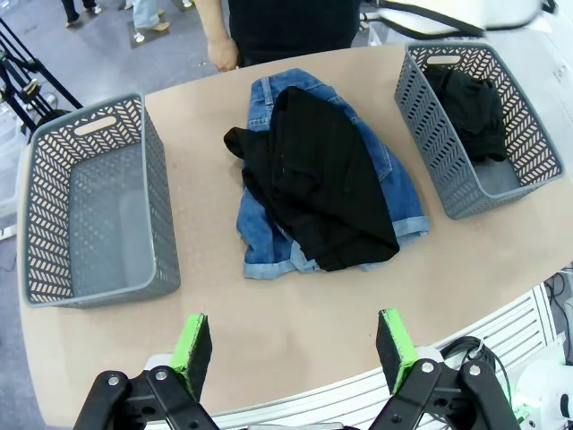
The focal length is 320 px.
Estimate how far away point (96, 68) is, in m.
1.77
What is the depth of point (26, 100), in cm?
90.1
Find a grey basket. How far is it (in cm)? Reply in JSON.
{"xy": [470, 190], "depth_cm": 41.4}
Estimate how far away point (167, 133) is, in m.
0.56
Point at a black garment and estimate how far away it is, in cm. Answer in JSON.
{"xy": [309, 170], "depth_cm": 42.9}
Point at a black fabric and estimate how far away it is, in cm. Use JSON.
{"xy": [470, 100], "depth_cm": 43.5}
